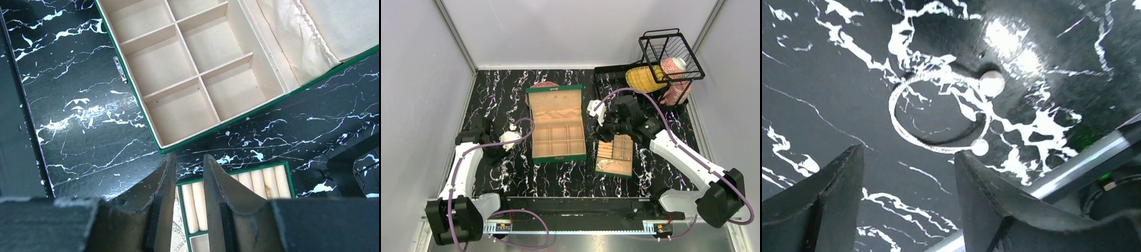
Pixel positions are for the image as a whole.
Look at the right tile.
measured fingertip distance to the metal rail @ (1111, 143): 16 cm
